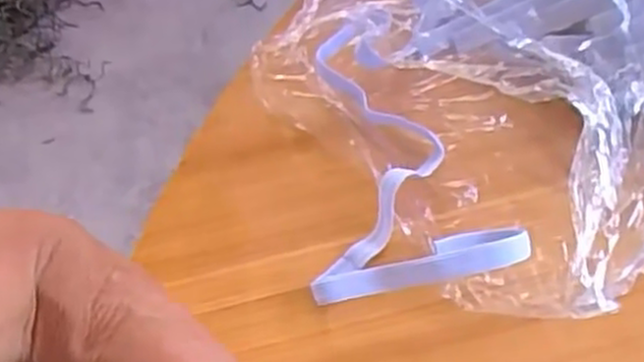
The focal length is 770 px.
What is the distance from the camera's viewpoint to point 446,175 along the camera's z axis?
400mm

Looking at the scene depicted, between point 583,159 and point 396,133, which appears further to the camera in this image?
point 396,133

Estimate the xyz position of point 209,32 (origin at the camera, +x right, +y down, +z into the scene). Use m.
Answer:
(-0.207, -0.272, 1.413)

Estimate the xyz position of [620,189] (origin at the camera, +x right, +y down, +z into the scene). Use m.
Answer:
(0.116, 0.003, 0.305)

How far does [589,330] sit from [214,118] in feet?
0.719

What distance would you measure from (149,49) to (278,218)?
1.127 meters

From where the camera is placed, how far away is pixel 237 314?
1.198 feet

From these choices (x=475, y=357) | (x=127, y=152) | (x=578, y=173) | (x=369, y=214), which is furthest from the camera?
(x=127, y=152)

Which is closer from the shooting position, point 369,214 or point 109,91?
point 369,214

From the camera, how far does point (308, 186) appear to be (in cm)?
40.1

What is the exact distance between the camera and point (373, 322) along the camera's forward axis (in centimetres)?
36.2

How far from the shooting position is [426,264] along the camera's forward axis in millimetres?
351

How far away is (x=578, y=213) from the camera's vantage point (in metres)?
0.297

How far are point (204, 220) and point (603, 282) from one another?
197 millimetres

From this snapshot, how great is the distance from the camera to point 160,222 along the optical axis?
392 mm

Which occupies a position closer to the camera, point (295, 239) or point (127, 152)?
point (295, 239)

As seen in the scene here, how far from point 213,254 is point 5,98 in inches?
44.90

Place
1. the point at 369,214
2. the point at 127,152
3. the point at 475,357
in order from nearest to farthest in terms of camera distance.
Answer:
the point at 475,357
the point at 369,214
the point at 127,152

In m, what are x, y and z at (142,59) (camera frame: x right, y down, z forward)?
(-0.340, -0.229, 1.441)

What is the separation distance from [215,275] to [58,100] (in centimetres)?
111.8

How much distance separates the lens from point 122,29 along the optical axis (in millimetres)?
1492

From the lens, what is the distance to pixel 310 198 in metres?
0.398

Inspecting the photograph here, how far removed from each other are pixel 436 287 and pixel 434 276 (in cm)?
1.3
